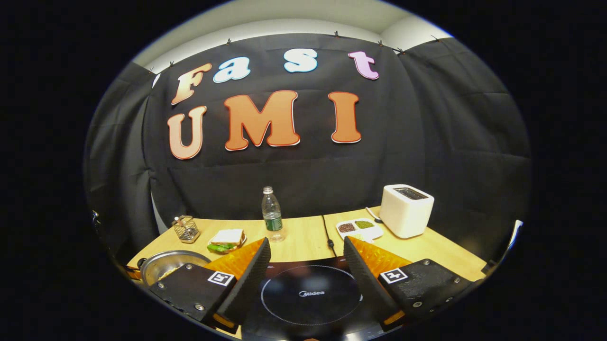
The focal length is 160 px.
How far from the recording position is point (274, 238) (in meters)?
0.494

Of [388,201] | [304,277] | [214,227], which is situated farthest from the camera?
[214,227]

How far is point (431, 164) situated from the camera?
701 mm

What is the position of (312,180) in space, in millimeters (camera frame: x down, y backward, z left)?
(33, -736, -41)

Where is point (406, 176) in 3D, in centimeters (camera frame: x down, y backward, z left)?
(1.9, -77.7, -62.5)

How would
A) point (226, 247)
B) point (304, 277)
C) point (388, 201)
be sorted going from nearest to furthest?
point (304, 277) < point (226, 247) < point (388, 201)

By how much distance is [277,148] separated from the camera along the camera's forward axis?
68.9 cm

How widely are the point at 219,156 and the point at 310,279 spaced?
2.286 ft

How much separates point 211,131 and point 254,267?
0.766m

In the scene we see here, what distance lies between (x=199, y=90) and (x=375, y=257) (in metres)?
1.014

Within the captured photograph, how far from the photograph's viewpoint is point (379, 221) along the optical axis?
53.0 cm

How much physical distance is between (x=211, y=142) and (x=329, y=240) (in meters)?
0.722

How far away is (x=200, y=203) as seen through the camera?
27.60 inches

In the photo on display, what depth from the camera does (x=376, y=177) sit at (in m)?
0.764

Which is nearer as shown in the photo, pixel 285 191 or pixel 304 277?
pixel 304 277

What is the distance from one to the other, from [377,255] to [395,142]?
84.1 centimetres

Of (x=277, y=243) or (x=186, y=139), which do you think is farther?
(x=186, y=139)

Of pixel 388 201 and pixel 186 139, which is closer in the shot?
pixel 388 201

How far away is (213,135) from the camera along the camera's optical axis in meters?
0.640

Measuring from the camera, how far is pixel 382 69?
655 millimetres

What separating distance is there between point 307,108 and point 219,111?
446 mm

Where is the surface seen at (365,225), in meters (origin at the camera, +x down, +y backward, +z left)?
(0.221, -0.510, -0.232)

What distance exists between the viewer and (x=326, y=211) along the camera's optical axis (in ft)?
2.537
